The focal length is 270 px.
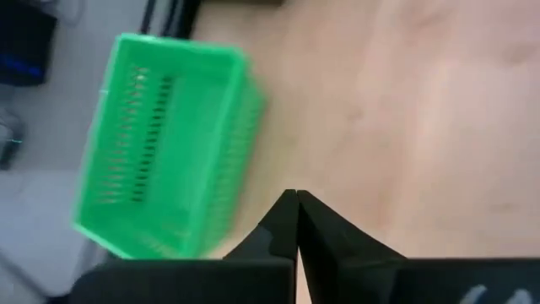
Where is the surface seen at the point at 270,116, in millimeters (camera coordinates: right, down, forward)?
(-2, -31, 221)

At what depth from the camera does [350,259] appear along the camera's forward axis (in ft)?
0.179

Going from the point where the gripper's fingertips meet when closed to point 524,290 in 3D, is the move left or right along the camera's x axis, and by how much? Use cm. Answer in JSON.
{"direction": "right", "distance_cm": 2.3}

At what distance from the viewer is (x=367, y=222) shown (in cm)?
18.7

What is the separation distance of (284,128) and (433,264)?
7.26 inches

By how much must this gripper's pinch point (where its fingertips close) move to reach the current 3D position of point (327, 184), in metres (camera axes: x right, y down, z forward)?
(0.030, 0.003, 0.090)

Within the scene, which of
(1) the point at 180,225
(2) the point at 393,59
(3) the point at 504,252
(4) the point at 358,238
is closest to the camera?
(4) the point at 358,238

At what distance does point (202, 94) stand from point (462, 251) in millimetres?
226

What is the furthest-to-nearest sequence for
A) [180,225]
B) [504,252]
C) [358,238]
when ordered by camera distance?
1. [180,225]
2. [504,252]
3. [358,238]

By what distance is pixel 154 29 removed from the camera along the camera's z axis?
26.3 centimetres

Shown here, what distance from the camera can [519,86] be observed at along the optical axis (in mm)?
159

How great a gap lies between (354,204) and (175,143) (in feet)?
0.551

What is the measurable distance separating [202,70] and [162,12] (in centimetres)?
9.4

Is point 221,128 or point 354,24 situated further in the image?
point 354,24

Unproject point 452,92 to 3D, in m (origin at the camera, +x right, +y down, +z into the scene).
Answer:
(0.115, -0.040, 0.172)

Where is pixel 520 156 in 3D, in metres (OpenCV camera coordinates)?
(0.144, 0.001, 0.157)

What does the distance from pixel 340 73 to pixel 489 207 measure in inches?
5.02

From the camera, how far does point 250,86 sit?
19.8 cm

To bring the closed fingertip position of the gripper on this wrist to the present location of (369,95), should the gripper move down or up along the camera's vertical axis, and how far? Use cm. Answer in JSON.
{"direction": "up", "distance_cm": 6.1}

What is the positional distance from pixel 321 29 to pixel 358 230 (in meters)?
0.182

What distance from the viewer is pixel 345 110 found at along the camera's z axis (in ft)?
0.650

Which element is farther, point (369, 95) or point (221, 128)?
point (369, 95)

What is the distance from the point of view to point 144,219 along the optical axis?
24.0cm

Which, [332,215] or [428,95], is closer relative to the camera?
[332,215]

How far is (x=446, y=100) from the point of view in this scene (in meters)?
0.173

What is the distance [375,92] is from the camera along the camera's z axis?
191mm

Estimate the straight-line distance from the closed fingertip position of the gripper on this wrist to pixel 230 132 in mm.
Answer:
91
